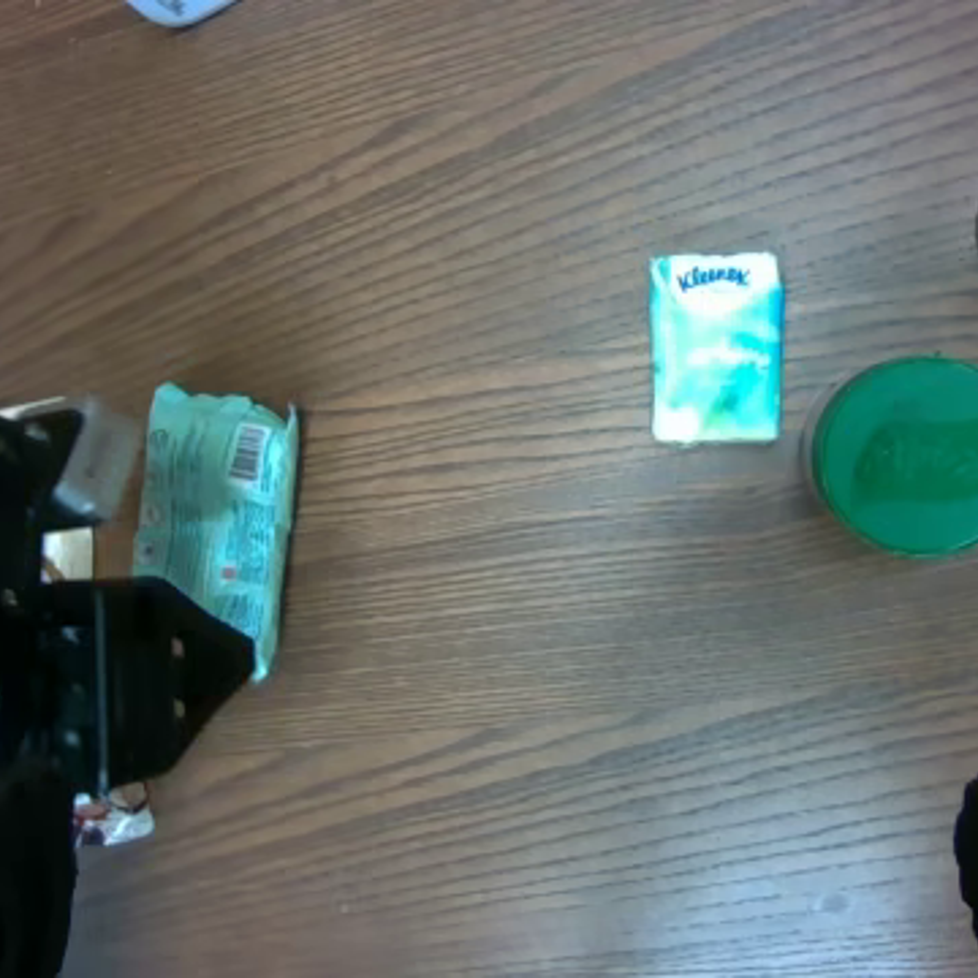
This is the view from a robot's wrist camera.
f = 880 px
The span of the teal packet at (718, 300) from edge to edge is 4.9 centimetres.
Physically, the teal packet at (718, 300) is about 7.3 centimetres in length.
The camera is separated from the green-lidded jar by 28.3 centimetres.
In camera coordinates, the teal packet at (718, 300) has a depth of 34.9 centimetres.
